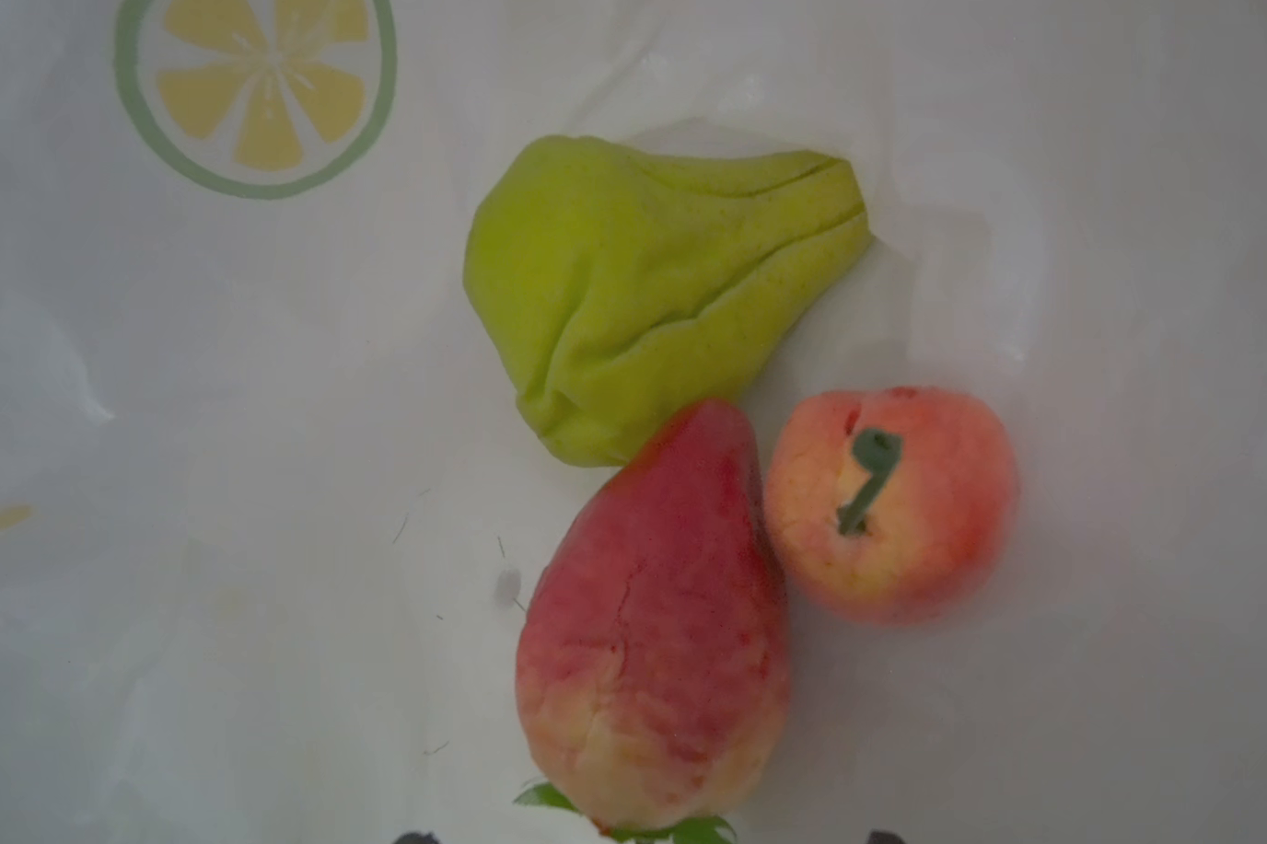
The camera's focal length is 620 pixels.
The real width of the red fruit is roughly 4.9 cm.
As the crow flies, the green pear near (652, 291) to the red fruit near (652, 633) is 5.8 cm.
